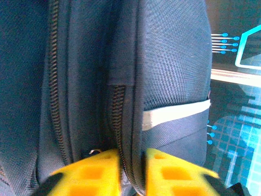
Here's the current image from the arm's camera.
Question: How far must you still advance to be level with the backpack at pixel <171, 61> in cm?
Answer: Roughly 3.3 cm.

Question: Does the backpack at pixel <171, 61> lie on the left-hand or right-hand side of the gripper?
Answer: Right.

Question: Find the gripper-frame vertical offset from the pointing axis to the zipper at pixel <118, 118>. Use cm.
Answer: 2.5 cm up.

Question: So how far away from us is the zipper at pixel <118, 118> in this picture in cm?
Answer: Roughly 8.3 cm.

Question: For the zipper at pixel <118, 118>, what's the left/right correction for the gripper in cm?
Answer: 0.7 cm to the left.

